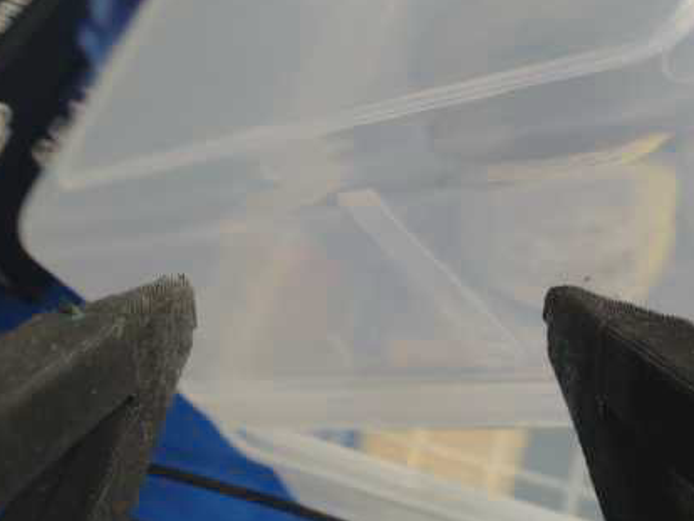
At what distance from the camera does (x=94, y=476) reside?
135 millimetres

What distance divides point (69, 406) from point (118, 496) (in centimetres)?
2.4

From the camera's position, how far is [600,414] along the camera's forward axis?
142 mm

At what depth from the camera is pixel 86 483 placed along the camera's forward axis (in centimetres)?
13.4

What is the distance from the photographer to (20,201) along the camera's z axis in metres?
0.337

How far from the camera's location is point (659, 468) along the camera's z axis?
133 millimetres

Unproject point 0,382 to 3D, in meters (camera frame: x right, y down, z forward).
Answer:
(-0.035, 0.012, 0.108)

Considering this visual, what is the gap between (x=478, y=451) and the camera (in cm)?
34.7

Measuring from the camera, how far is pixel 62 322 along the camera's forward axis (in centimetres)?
13.1

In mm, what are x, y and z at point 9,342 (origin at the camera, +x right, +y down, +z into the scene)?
(-38, 9, 122)

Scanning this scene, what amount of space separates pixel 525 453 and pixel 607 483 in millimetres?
209

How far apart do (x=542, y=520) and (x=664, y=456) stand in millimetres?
142

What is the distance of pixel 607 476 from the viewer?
0.139m

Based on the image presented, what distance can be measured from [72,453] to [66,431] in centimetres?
2.1

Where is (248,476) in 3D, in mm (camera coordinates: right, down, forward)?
(-32, 71, 349)

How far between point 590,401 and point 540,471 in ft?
0.663

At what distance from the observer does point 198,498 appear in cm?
34.9

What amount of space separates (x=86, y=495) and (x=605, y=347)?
2.68 inches
